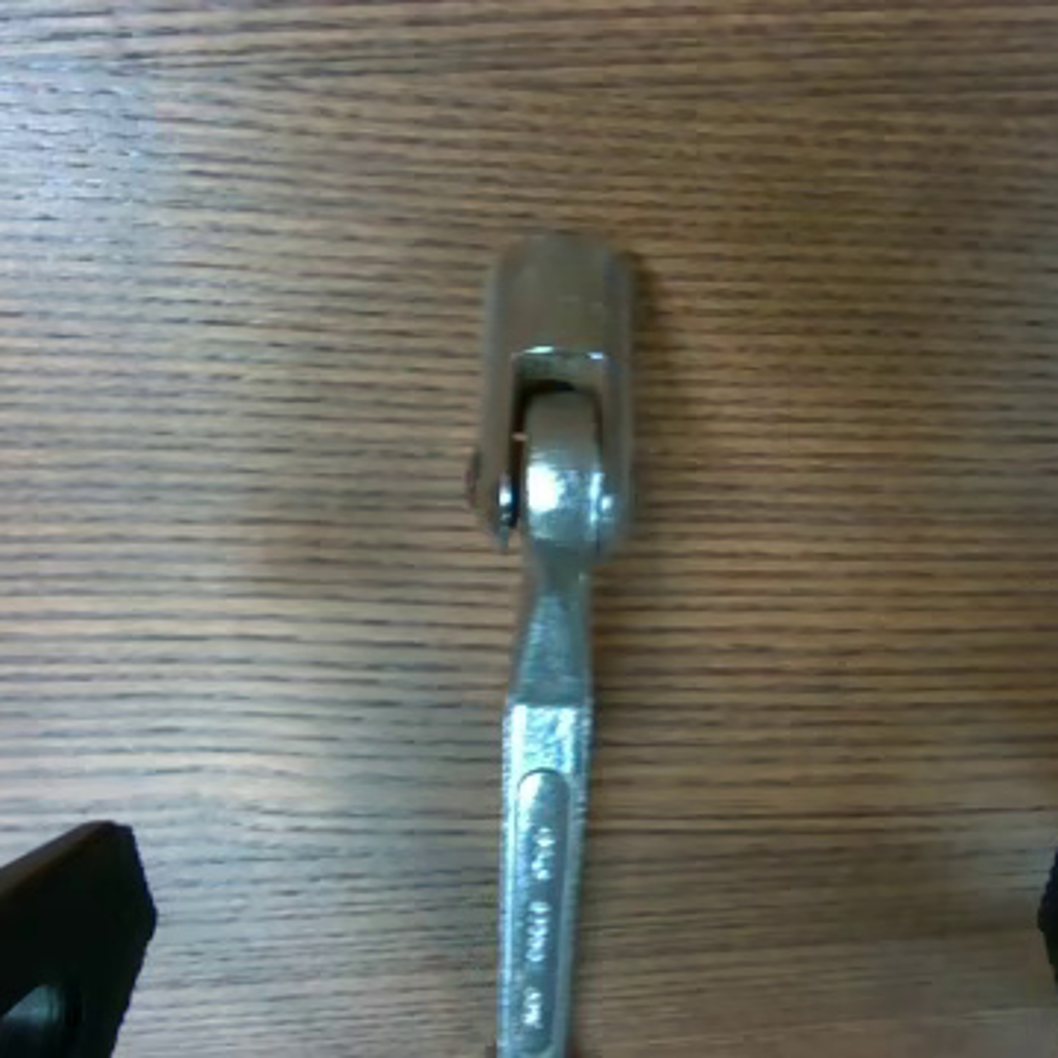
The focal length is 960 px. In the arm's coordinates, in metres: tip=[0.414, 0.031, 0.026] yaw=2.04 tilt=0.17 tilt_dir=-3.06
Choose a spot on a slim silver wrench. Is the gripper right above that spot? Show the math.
Slim silver wrench: pixel (548, 483)
Going straight down, the gripper lands at: (588, 768)
Error right in the picture ≈ -0.004 m
Error up in the picture ≈ 0.038 m
Picture right, in the arm's axes = (cos(yaw), sin(yaw)) = (cos(2.04), sin(2.04)) = (-0.452, 0.892)
Picture up, in the arm's axes = (-sin(yaw), cos(yaw)) = (-0.892, -0.452)
Move = error right * picture right + error up * picture up = -0.004 * (-0.452, 0.892) + 0.038 * (-0.892, -0.452) = (-0.032, -0.021) m
Target = tip + move = (0.414, 0.031) + (-0.032, -0.021) = (0.382, 0.010) m
Length of the move = sqrt((-0.032)^2 + (-0.021)^2) = 0.038 m
Lined up (within 0.02 m)? 0.038 >= 0.02, so no
